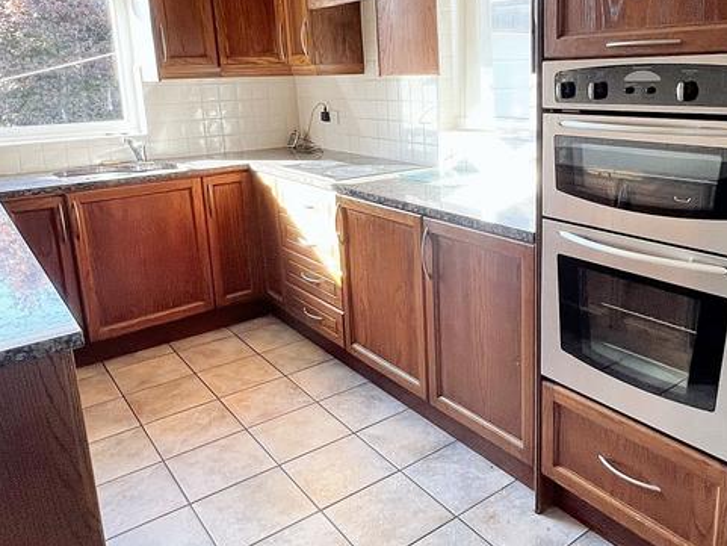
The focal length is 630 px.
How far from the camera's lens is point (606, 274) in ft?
5.04

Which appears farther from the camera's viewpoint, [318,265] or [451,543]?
[318,265]

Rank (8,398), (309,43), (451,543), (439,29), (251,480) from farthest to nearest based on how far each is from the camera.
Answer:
(309,43)
(439,29)
(251,480)
(451,543)
(8,398)

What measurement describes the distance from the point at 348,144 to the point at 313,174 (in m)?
0.78

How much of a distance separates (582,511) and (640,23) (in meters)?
1.44

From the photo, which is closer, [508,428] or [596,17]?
[596,17]

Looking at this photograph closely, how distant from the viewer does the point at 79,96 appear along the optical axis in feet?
12.0

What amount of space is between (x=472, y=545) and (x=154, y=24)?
2.88m

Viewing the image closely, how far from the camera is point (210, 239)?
3470mm

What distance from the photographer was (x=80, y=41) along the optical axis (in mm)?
3591

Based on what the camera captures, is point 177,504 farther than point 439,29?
No

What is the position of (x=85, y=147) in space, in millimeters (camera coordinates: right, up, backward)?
(-1449, 701, -3580)

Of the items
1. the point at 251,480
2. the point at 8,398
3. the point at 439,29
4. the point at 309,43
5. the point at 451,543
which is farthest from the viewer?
the point at 309,43

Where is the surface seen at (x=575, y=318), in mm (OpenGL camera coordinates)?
(586, -118, -1657)

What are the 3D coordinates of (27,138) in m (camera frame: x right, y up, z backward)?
(-1.73, 0.74, -3.58)

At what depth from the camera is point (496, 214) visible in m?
1.98

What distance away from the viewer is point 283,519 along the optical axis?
2.12 m

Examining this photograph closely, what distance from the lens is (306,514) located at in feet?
6.97

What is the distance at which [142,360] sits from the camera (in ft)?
11.1

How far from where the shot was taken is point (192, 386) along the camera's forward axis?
10.0 feet

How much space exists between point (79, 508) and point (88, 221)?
2.06m

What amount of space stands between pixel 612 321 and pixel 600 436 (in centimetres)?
35

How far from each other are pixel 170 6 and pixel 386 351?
84.8 inches
